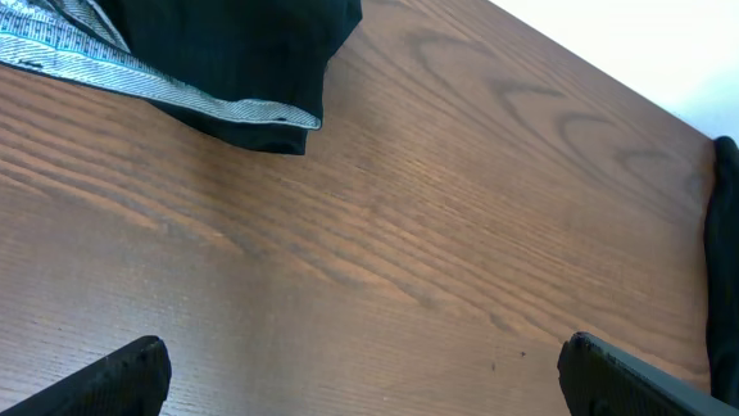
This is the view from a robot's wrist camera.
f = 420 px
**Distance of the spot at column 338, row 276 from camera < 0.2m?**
no

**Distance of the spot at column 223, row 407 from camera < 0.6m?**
yes

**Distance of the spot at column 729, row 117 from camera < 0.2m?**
no

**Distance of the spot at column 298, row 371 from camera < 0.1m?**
no

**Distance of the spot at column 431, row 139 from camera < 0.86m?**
yes

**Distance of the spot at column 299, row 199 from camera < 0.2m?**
no

